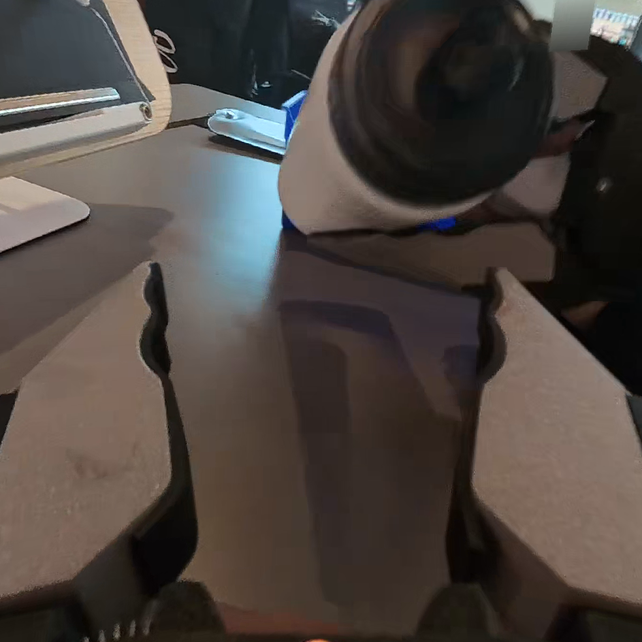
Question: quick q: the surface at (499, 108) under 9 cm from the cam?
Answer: no

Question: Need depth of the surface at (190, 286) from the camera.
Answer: about 35.5 cm

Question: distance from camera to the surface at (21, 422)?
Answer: about 8.3 cm

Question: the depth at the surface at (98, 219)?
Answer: about 41.1 cm

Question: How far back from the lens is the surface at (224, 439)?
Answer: about 24.7 cm

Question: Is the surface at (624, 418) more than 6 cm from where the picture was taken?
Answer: yes

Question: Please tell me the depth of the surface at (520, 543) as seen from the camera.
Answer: about 6.6 cm

